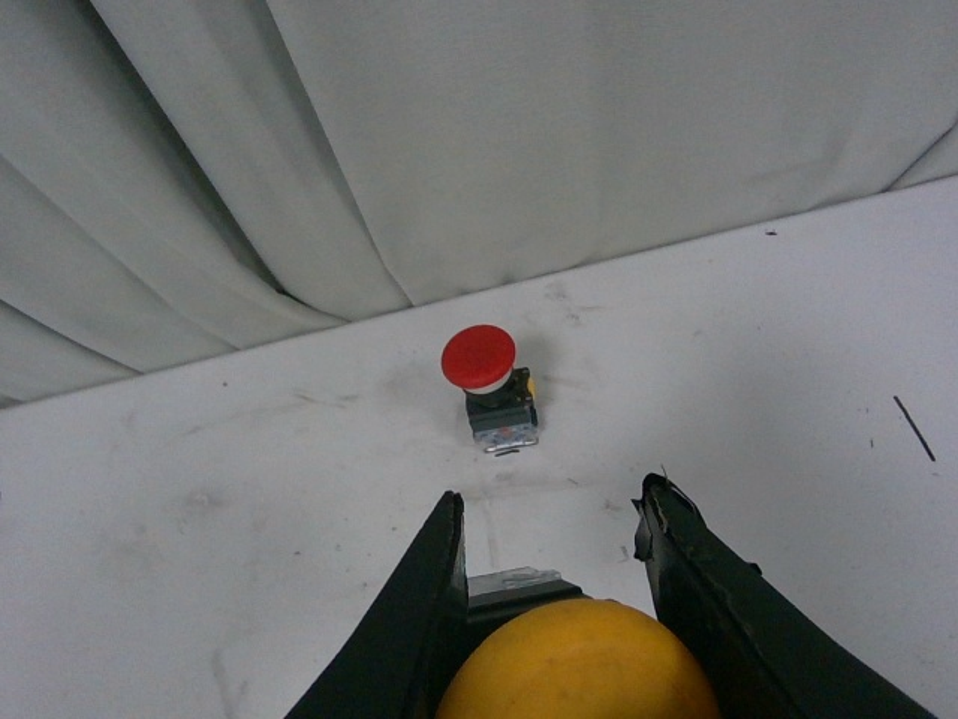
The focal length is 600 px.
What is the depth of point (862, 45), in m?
0.287
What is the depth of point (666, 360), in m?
0.358
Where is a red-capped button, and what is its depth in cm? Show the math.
Position in the image: (481, 352)
Edge pixels: (442, 358), (515, 358)
Apparent size = 515 - 442 = 73 px
Physical size ≈ 3.8 cm
Distance from the camera = focal length × physical size / apparent size = 600 × 3.8 / 73 = 31.2 cm
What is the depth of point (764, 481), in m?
0.302
